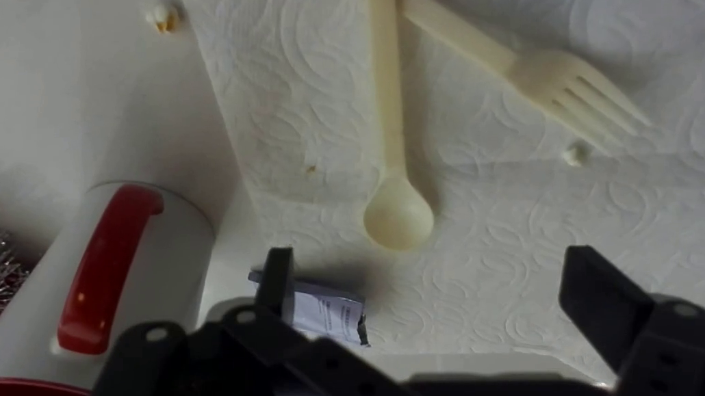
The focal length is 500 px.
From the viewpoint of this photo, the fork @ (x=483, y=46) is 187 millimetres away.
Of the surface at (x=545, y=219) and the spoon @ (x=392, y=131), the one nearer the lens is the spoon @ (x=392, y=131).
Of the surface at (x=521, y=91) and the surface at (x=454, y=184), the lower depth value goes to the surface at (x=521, y=91).
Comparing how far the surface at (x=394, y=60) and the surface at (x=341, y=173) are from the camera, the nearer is the surface at (x=394, y=60).
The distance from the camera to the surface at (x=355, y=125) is 220 millimetres.
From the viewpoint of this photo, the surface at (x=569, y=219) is 254 millimetres away.
